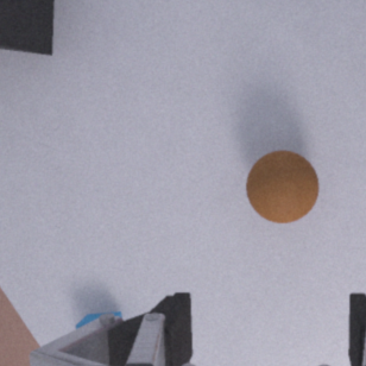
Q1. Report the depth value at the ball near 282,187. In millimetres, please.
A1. 207 mm

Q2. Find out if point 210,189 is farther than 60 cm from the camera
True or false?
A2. false

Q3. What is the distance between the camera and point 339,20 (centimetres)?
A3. 22.0 cm

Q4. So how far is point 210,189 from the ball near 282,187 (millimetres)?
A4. 60 mm

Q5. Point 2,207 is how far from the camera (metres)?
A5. 0.295 m

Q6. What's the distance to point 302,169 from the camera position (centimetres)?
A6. 20.9 cm

